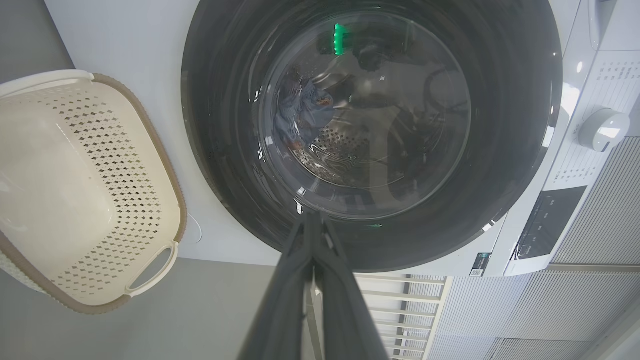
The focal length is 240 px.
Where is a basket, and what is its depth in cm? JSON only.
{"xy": [165, 165], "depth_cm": 40.5}
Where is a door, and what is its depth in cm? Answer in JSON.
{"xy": [500, 150], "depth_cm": 28.7}
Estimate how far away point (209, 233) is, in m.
0.492
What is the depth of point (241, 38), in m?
0.273
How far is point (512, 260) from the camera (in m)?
0.410
